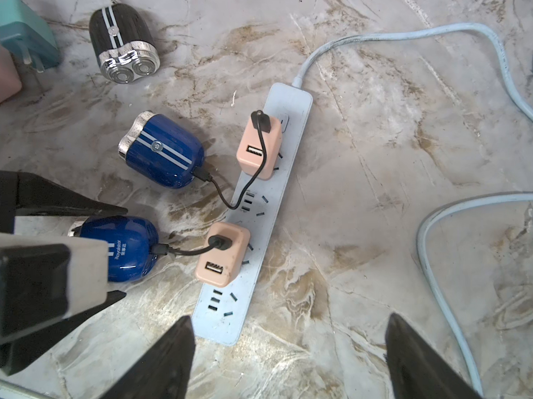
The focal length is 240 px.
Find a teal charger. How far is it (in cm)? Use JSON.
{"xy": [25, 35], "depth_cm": 23.0}
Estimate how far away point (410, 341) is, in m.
0.08
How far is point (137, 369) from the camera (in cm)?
6.8
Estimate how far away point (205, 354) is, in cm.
22.8
